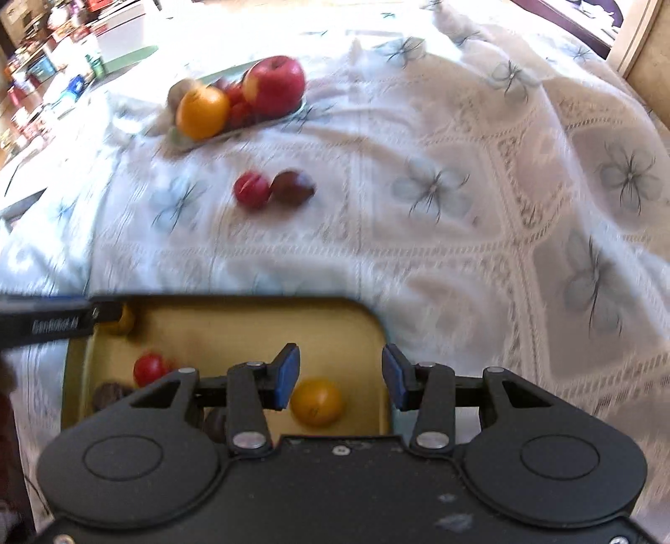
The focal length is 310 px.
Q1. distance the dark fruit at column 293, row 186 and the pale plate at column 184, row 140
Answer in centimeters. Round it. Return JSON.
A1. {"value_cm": 21}

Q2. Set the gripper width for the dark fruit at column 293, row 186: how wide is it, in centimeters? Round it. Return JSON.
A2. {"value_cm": 4}

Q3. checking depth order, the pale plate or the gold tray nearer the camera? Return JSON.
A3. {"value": "gold tray"}

